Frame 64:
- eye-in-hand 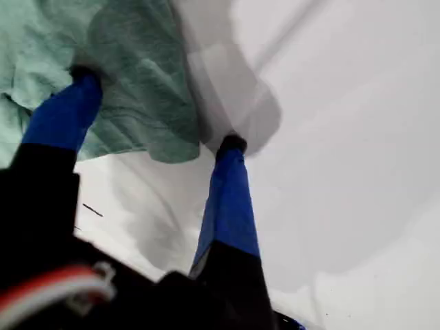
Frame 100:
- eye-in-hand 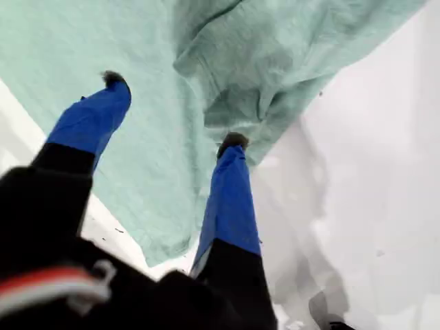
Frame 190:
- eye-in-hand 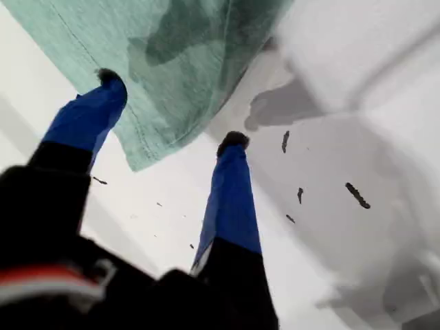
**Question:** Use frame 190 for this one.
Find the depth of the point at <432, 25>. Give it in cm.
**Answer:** 11.2 cm

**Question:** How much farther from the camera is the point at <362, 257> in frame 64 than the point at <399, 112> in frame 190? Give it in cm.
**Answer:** 3.8 cm

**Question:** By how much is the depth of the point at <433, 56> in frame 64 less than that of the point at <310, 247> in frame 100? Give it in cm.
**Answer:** 20.4 cm

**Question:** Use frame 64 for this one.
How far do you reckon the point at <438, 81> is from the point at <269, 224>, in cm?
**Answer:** 10.3 cm

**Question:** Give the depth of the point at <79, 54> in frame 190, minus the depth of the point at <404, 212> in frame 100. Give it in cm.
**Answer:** -8.0 cm

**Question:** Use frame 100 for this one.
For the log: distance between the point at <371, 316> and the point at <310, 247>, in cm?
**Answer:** 9.2 cm

